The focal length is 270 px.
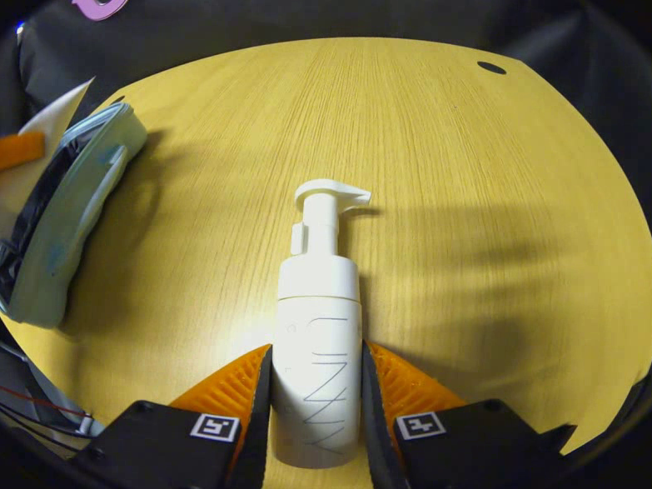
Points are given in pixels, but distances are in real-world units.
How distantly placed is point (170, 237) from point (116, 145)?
0.483 feet

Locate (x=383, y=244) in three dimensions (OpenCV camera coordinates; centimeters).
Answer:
(3.9, 0.0, 17.5)

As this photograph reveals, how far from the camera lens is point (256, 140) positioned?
23.9cm

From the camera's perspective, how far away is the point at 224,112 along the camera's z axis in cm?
27.5

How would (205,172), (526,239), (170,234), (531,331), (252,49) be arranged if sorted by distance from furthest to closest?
(252,49) > (205,172) > (170,234) > (526,239) > (531,331)

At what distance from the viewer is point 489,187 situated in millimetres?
191

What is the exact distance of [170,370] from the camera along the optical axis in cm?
14.2

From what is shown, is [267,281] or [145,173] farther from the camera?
[145,173]

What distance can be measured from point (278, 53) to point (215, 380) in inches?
22.74

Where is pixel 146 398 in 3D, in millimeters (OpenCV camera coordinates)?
(-132, 132, 131)

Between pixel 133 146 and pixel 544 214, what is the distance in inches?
17.05

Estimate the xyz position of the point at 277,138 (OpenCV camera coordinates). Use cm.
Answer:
(-4.6, -11.7, 23.7)

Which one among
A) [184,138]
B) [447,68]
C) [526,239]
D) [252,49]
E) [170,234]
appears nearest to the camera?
[526,239]

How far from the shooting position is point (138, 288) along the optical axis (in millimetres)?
172

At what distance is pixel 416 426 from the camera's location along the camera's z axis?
63 millimetres

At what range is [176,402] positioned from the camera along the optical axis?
75mm

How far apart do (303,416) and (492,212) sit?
20.2 centimetres

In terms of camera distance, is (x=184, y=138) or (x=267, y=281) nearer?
(x=267, y=281)

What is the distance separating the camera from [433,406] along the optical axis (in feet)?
0.26

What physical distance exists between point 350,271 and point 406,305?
0.05 metres

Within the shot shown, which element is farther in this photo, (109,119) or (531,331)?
(109,119)

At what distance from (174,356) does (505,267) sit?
243 millimetres

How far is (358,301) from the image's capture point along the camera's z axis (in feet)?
0.45
